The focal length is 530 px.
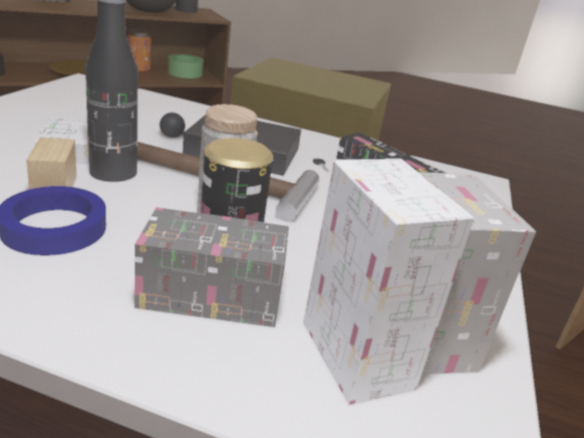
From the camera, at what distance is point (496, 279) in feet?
1.355

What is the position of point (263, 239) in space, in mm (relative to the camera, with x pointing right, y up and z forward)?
(-25, -18, 474)

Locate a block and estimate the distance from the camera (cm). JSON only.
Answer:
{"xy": [52, 163], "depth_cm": 58.9}

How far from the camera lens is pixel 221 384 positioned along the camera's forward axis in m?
0.415

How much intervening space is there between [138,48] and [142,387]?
1.417 m

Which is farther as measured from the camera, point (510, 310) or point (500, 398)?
point (510, 310)

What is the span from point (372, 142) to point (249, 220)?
0.383 metres

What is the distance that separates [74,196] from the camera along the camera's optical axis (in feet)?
1.933

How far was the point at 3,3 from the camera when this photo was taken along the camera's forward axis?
134.5 centimetres

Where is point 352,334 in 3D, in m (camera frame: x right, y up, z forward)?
(0.045, -0.085, 0.400)

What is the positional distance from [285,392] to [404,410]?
0.094 meters

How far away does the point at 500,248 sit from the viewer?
1.304ft

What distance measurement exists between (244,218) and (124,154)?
0.773 ft

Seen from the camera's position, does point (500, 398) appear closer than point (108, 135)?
Yes

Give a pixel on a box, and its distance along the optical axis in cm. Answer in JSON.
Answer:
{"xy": [381, 275], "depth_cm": 35.5}

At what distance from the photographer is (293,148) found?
31.19 inches

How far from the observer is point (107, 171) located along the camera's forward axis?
66.4 cm

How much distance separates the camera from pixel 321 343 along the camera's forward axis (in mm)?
453
